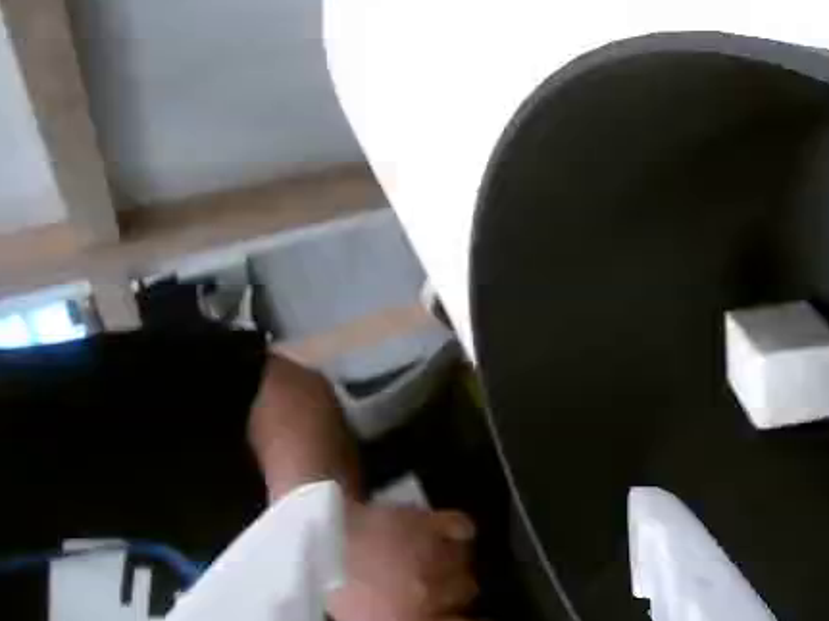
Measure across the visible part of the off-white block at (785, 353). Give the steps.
Real size ≈ 3.1 cm
Edge pixels: (779, 306), (794, 423)
Apparent size = sqrt((794 - 779)^2 + (423 - 306)^2) = 118 px
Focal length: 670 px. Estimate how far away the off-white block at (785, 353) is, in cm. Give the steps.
Distance from the camera = focal length * real size / apparent size = 670 * 3.1 / 118 = 17.6 cm
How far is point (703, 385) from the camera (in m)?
0.21
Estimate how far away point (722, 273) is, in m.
0.20
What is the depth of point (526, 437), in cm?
19.8
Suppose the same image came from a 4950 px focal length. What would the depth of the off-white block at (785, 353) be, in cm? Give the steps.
Distance from the camera = focal length * real size / apparent size = 4950 * 3.1 / 118 = 130.0 cm
